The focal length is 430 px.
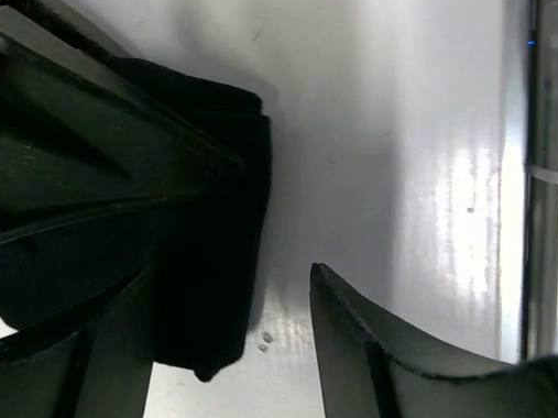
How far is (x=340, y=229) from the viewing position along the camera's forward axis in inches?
6.10

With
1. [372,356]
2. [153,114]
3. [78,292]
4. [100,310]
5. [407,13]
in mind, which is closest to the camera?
[372,356]

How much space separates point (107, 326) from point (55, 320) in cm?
1.1

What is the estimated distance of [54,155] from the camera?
0.375ft

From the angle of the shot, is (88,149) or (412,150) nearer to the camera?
(88,149)

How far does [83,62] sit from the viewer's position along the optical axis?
0.360 ft

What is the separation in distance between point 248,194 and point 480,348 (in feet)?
0.32

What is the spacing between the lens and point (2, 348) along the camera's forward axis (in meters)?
0.07

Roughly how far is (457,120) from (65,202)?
12.4 cm

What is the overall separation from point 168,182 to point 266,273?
0.06 metres

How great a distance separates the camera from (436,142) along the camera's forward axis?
14.3cm

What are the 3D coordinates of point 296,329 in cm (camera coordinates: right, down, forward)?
(0.7, 4.6, 16.5)

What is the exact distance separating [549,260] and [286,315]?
0.297 ft

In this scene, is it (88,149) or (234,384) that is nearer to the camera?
(88,149)

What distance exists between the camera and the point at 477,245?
14.6 centimetres

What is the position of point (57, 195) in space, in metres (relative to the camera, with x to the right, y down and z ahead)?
(-0.064, -0.004, 0.121)

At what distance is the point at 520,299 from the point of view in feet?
0.48

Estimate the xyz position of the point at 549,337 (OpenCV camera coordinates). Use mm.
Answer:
(90, 43, 146)

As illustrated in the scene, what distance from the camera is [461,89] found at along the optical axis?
13.9cm

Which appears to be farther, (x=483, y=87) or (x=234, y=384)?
(x=234, y=384)

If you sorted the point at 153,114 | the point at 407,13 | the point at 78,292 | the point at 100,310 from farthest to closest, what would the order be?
the point at 78,292
the point at 407,13
the point at 153,114
the point at 100,310

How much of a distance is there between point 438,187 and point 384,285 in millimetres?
39

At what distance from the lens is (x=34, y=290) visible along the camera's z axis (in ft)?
0.56
